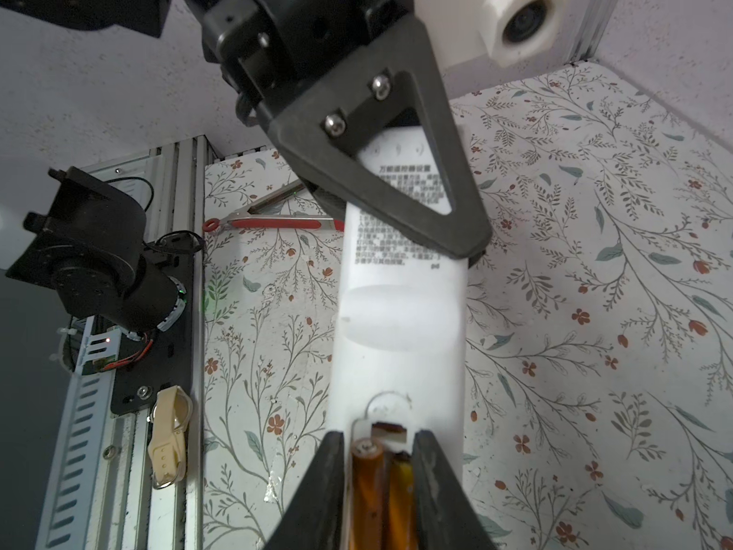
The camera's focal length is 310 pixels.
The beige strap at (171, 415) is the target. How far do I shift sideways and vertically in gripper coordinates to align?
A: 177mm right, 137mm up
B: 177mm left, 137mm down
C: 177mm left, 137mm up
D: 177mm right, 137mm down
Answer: B: 177mm left, 137mm down
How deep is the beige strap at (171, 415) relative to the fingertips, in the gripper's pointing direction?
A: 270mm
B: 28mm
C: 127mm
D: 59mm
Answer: C: 127mm
